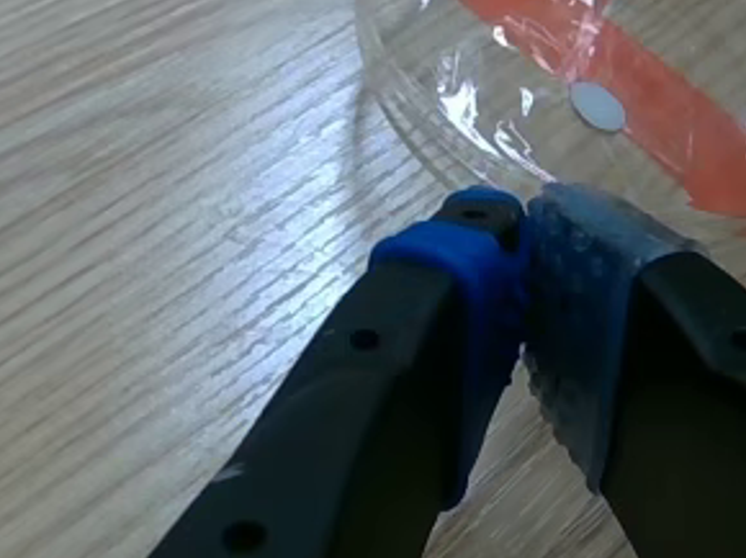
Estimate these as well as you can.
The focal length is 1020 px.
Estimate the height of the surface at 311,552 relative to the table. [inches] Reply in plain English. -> It's 2.7 inches up.
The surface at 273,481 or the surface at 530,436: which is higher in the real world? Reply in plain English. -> The surface at 273,481 is higher.
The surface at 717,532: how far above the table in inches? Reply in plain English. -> Its height is 2.0 inches.
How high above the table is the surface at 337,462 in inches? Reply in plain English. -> Its height is 2.5 inches.
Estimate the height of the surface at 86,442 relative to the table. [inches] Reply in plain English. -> It's 0.0 inches up.
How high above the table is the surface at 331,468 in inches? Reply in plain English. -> Its height is 2.5 inches.
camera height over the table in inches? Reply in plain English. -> It's 5.4 inches up.
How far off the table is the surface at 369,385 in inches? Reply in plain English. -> Its height is 2.3 inches.
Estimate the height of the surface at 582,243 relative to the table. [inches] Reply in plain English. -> Its height is 1.8 inches.
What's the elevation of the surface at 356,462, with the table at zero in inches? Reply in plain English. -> It's 2.5 inches up.
